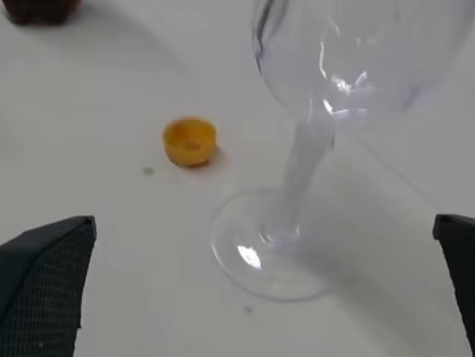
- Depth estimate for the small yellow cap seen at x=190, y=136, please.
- 0.289 metres
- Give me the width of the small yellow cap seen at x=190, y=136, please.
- 0.028 metres
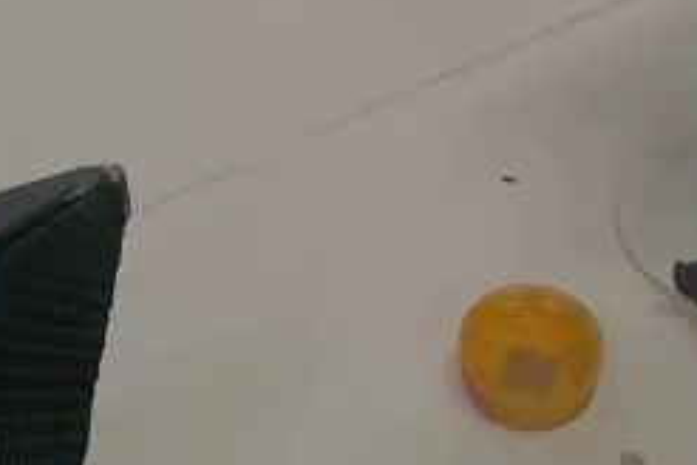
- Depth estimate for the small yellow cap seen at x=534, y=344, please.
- 0.228 metres
